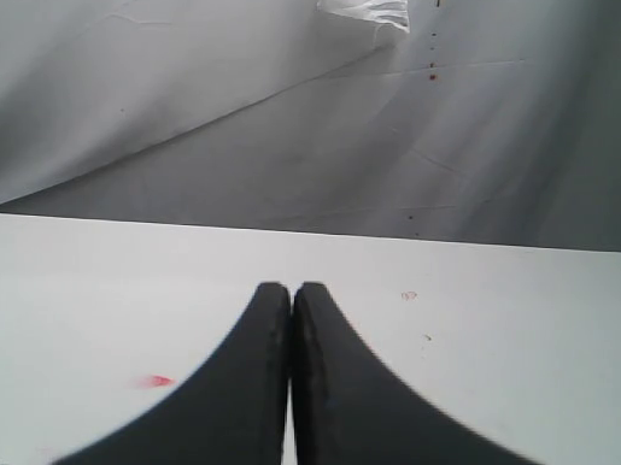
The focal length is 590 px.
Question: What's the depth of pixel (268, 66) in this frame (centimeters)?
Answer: about 91.6 cm

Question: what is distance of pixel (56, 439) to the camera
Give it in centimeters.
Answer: about 40.6 cm

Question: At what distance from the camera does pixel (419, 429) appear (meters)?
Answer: about 0.068 m

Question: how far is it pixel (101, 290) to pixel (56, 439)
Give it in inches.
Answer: about 7.4 in

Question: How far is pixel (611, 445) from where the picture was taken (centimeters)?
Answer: about 42.0 cm

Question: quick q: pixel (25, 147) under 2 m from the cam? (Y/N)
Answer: Y

